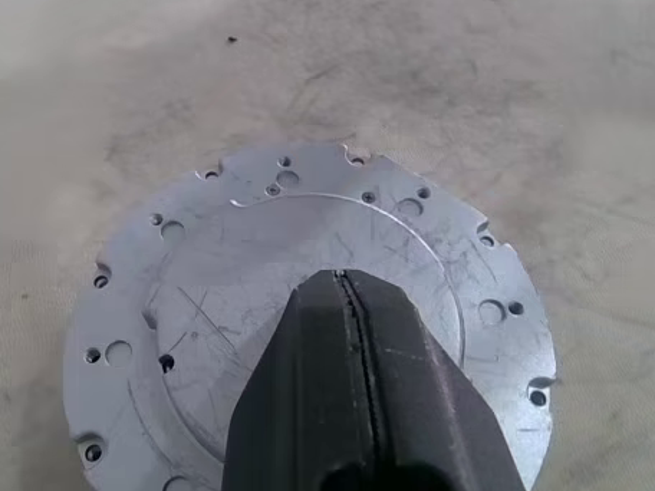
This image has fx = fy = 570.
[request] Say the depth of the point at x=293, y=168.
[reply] About 14.7 centimeters from the camera.
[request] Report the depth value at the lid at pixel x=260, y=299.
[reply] Approximately 11.6 centimeters.
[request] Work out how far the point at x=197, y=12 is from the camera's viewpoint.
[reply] Roughly 19.2 centimeters from the viewpoint.
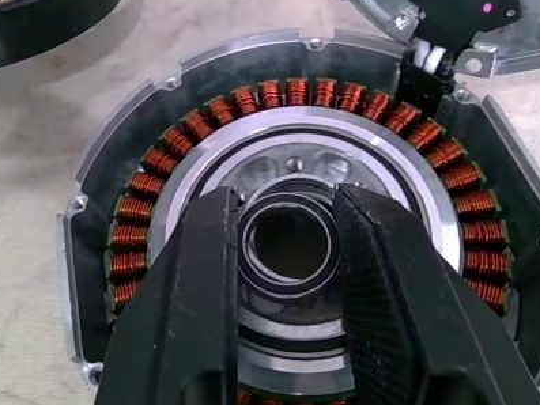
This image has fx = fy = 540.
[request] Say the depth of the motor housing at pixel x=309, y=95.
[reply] About 12.6 centimeters from the camera.
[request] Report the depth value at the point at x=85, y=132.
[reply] Approximately 15.5 centimeters.
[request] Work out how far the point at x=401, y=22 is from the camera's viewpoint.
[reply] Roughly 11.7 centimeters from the viewpoint.
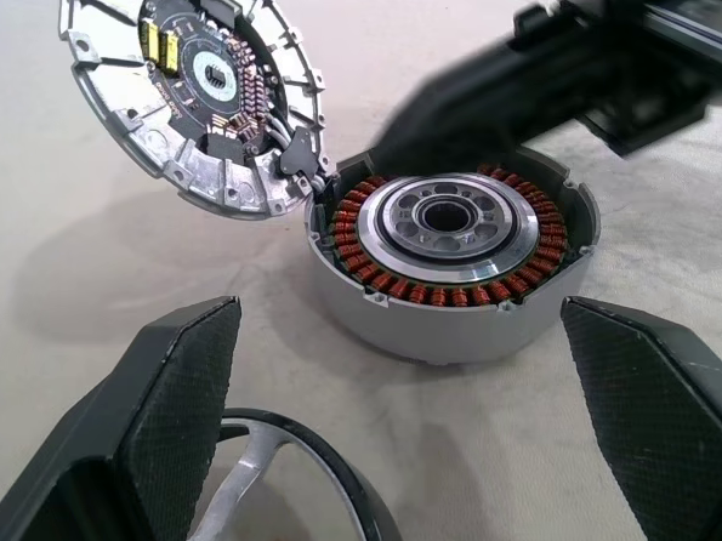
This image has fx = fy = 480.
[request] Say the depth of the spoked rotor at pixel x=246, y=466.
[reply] About 12.8 centimeters from the camera.
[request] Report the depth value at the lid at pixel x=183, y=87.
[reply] Approximately 14.3 centimeters.
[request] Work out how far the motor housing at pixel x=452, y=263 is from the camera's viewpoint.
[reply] Roughly 15.1 centimeters from the viewpoint.
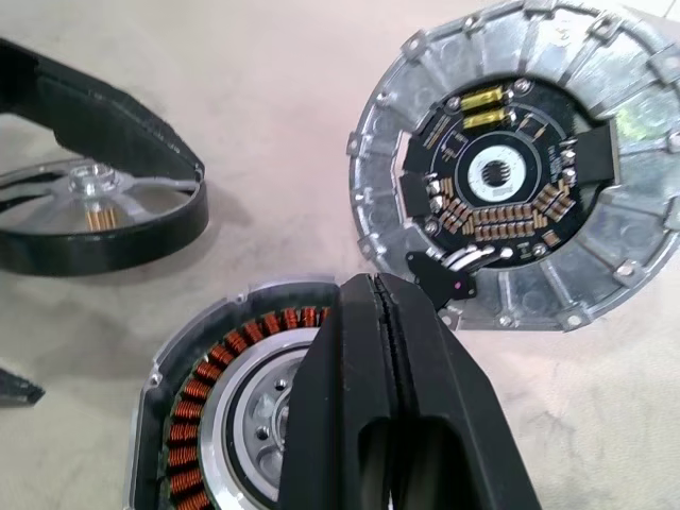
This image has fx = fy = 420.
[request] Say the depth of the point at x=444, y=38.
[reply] About 12.0 centimeters from the camera.
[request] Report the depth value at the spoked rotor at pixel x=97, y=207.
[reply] Approximately 15.2 centimeters.
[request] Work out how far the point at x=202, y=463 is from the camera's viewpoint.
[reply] Roughly 11.1 centimeters from the viewpoint.
